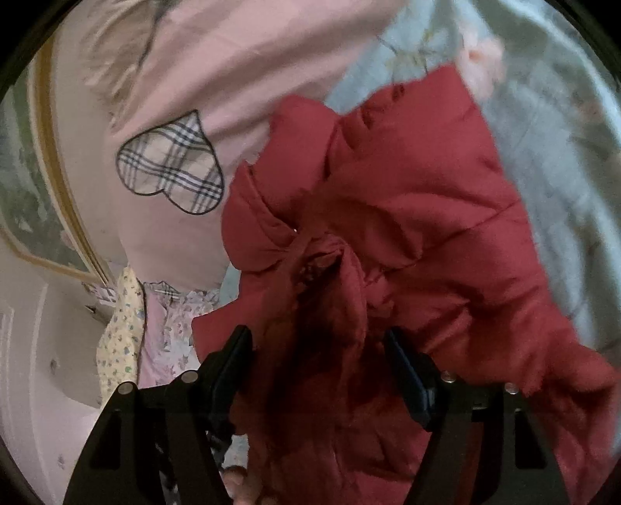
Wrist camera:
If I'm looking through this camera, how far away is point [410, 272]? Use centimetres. 11.5cm.
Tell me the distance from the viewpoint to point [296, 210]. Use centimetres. 23.3cm.
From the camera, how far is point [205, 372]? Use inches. 3.1in.
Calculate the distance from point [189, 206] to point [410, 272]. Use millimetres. 374mm.
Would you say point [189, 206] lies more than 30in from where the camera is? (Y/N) N.
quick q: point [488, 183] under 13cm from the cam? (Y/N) Y.
